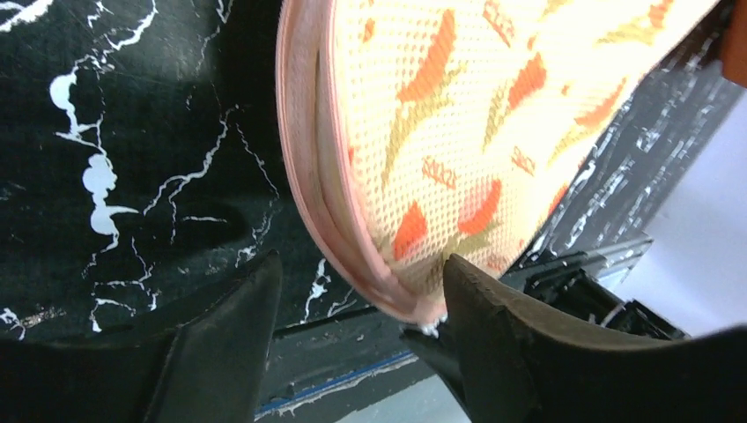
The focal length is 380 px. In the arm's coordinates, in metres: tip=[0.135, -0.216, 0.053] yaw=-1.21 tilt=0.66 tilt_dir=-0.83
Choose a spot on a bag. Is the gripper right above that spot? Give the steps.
Bag: at (452, 99)
Going straight down, the gripper lands at: (360, 260)
Offset right in the picture ≈ 0.036 m
Offset up in the picture ≈ 0.058 m
Picture right, in the arm's axes = (cos(yaw), sin(yaw)) = (cos(-1.21), sin(-1.21)) = (0.353, -0.936)
Picture up, in the arm's axes = (-sin(yaw), cos(yaw)) = (0.936, 0.353)
Move = offset right × picture right + offset up × picture up = 0.036 × (0.353, -0.936) + 0.058 × (0.936, 0.353) = (0.067, -0.013) m
Target = tip + move = (0.135, -0.216) + (0.067, -0.013) = (0.202, -0.229) m
Distance to move = √(0.067² + (-0.013)²) = 0.068 m
Lined up (within 0.02 m)? 0.068 ≥ 0.02, so no
